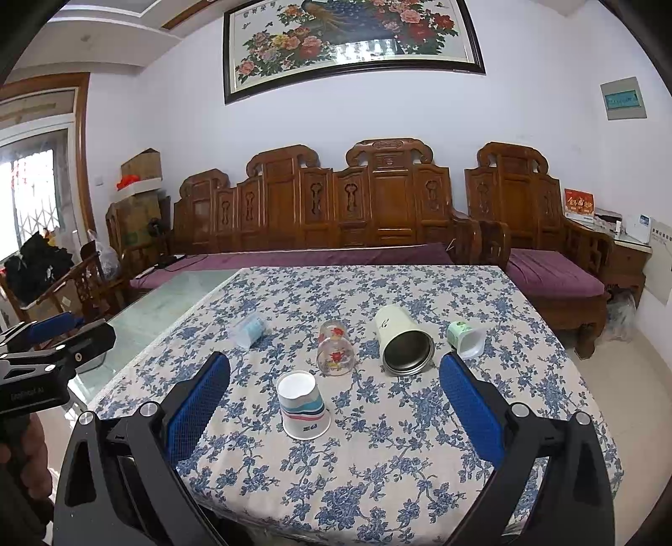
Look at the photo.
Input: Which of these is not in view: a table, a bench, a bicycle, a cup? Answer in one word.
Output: Bicycle
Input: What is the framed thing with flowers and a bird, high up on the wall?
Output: A painting of a peacock and flowers
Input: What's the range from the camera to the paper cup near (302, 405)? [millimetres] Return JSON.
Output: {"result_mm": 297}
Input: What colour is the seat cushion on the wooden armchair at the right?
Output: Dark purple
